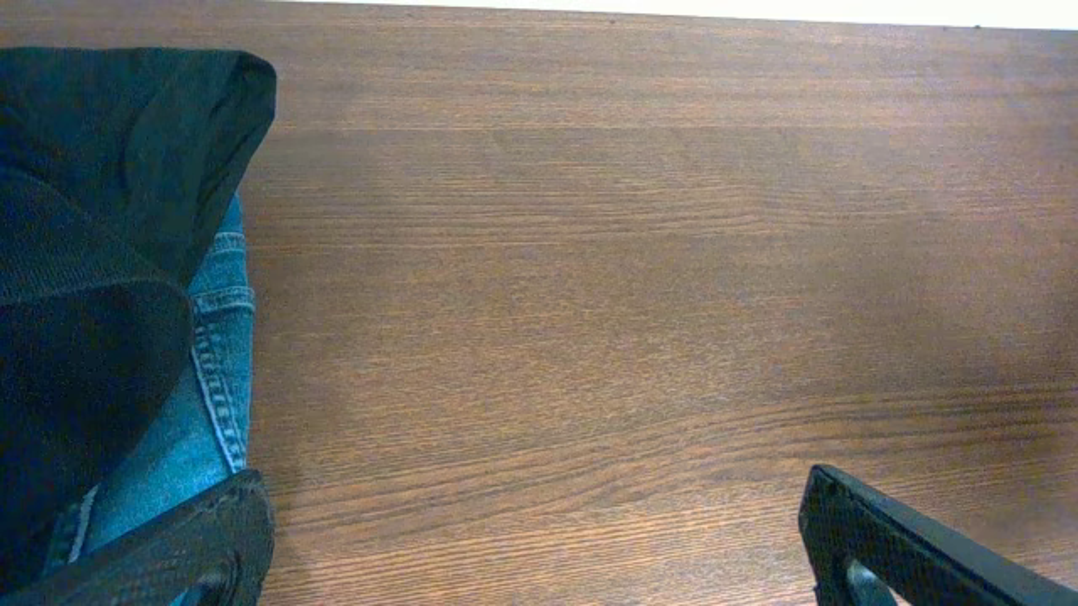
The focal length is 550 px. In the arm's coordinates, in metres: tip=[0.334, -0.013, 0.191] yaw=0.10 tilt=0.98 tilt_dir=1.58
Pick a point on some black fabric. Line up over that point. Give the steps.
Black fabric: at (137, 125)
Spot straight below the gripper: (483, 570)
Error right in the picture ≈ -0.186 m
Error up in the picture ≈ 0.191 m
Picture right, in the arm's axes = (cos(yaw), sin(yaw)) = (cos(0.10), sin(0.10)) = (0.995, 0.100)
Picture up, in the arm's axes = (-sin(yaw), cos(yaw)) = (-0.100, 0.995)
Move = error right * picture right + error up * picture up = -0.186 * (0.995, 0.100) + 0.191 * (-0.100, 0.995) = (-0.204, 0.171) m
Target = tip + move = (0.334, -0.013) + (-0.204, 0.171) = (0.130, 0.158) m
Distance to move = sqrt((-0.204)^2 + 0.171^2) = 0.266 m
Lined up before moving (within 0.02 m)? 0.266 >= 0.02, so no
